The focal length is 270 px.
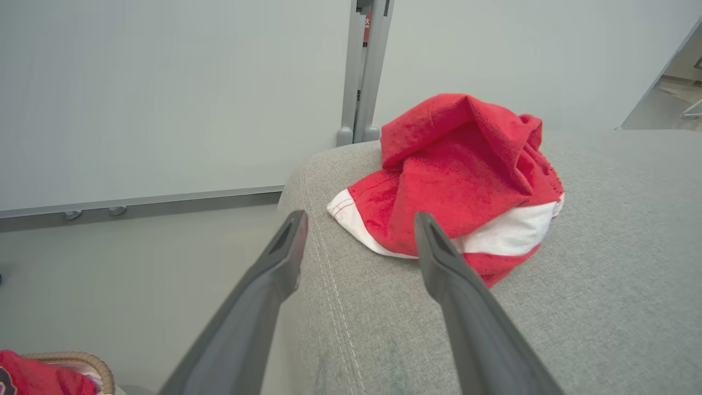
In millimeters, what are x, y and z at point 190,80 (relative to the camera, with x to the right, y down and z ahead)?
(-295, -214, 488)

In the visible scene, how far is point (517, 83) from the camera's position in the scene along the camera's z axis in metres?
0.689

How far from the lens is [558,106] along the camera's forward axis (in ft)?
2.552

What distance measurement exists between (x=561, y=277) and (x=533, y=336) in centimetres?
6.3

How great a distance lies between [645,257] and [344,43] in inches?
21.14

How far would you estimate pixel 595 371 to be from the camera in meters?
0.155

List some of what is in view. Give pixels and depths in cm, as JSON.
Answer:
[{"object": "shorts", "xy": [460, 186], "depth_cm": 19.3}]

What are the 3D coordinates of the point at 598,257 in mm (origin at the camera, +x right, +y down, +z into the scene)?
(213, 52, 223)

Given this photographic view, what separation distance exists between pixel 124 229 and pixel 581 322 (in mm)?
838

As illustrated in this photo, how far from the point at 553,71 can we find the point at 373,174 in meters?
0.733

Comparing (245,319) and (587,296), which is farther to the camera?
(587,296)

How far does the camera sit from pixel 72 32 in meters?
0.392

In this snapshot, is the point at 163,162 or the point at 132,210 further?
the point at 132,210

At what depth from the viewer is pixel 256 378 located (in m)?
0.064

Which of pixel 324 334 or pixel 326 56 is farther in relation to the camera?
pixel 326 56

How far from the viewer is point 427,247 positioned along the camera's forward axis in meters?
0.090

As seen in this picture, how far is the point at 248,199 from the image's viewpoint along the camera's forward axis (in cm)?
75.4

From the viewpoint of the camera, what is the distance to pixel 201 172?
0.612 meters
